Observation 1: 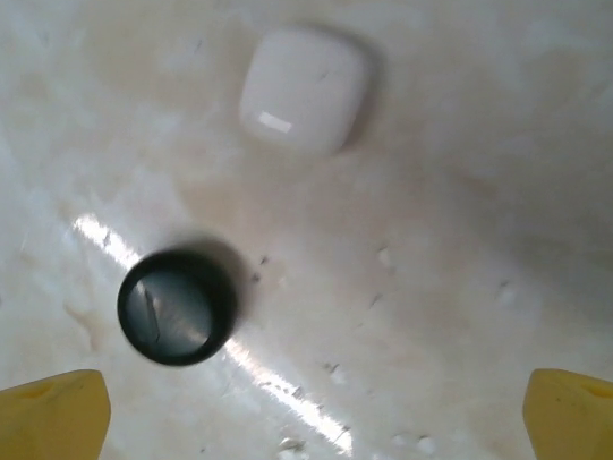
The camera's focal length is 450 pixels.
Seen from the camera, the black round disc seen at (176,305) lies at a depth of 18.0 cm.
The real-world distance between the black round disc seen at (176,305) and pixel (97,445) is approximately 9.0 cm.
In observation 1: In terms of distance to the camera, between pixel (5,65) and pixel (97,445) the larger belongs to pixel (5,65).
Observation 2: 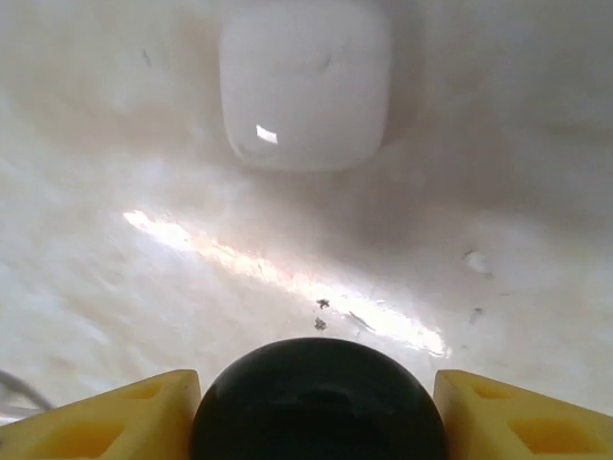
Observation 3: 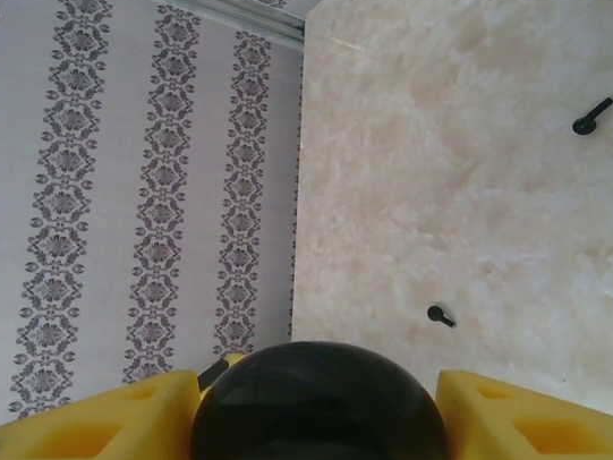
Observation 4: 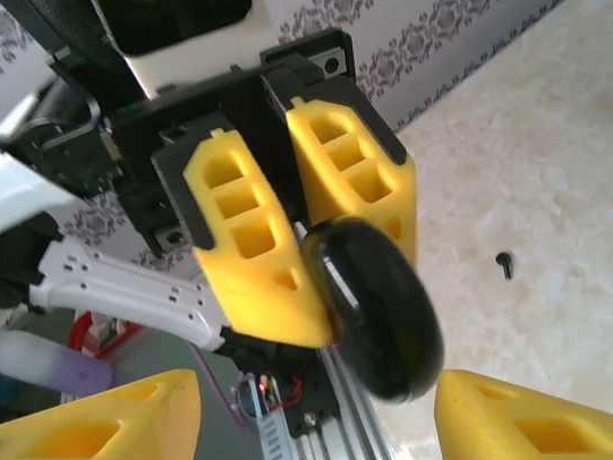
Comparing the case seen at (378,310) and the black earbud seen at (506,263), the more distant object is the black earbud.
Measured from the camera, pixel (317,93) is 14.0 cm away.
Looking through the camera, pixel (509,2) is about 71.5 cm away.
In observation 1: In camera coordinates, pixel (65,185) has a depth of 20.2 cm.
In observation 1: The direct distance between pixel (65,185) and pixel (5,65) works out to 6.1 cm.
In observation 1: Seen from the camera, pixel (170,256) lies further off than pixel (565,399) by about 11.0 cm.
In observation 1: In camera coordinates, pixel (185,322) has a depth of 18.0 cm.
